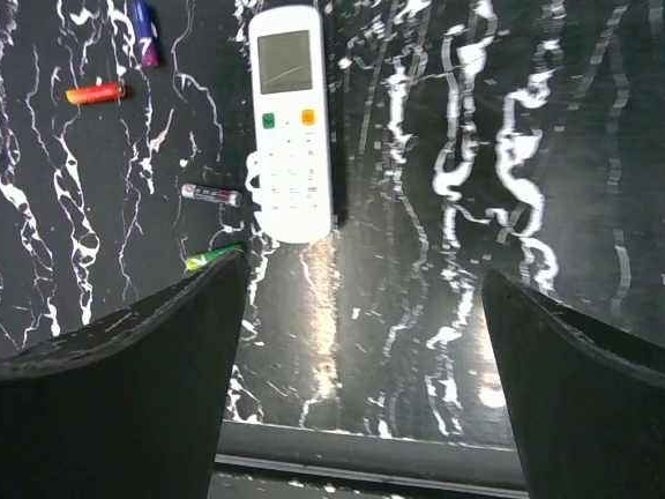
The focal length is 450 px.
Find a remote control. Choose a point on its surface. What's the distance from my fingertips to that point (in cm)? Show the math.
Where the fingertips would meet: pixel (362, 285), depth ≈ 14.9 cm
Remote control: pixel (288, 60), depth ≈ 27.8 cm
Forward = object depth − fingertip depth = 27.8 − 14.9 = 12.9 cm
Right of the fingertips ≈ -4.8 cm
Down from the fingertips ≈ -12.2 cm
Total distance = √(forward² + right² + down²) = √(12.9² + (-4.8)² + (-12.2)²) = 18.4 cm
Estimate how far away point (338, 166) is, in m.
0.30
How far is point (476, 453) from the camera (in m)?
0.31
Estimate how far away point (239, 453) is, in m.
0.35
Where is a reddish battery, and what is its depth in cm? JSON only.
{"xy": [111, 91], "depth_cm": 32.1}
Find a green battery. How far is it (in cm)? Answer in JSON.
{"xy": [193, 259], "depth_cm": 32.4}
